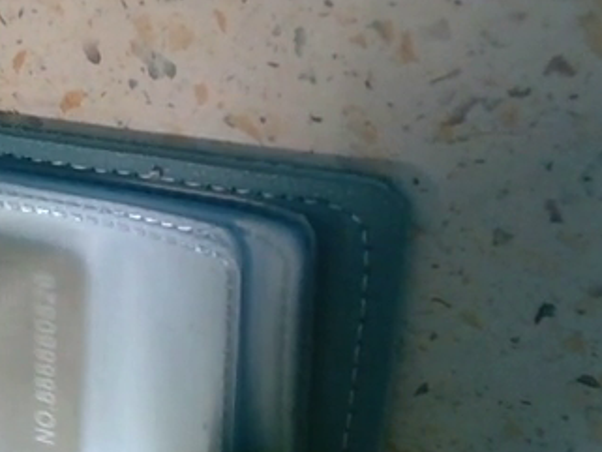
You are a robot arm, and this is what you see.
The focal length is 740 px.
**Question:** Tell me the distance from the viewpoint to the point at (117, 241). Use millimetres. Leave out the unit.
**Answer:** 86

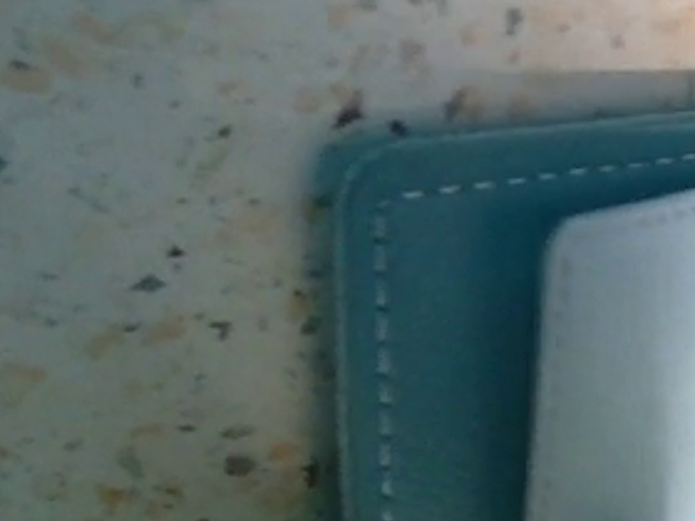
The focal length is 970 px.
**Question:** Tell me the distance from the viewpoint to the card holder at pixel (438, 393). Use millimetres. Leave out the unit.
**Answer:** 87

